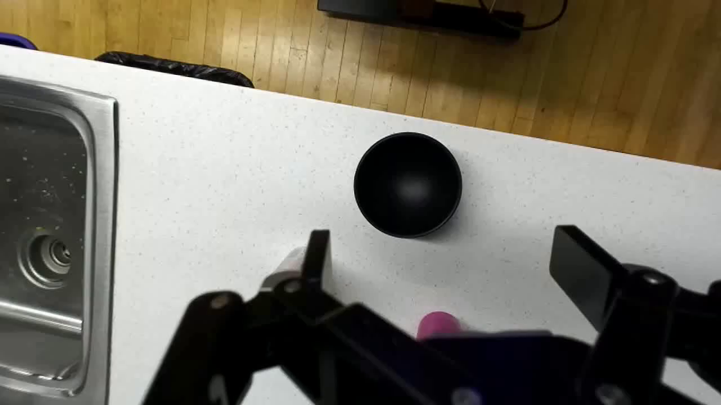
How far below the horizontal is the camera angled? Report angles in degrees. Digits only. 78
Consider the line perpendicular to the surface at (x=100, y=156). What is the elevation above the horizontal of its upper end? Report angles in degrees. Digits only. 89
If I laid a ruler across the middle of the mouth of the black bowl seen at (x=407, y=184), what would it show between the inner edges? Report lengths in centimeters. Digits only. 11.2
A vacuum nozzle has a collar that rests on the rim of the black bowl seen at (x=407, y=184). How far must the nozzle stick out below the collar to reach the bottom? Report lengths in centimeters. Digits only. 5.3
